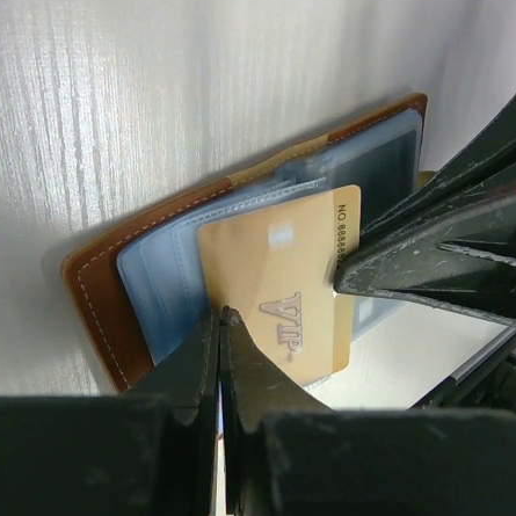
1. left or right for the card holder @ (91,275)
left
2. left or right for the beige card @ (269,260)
right
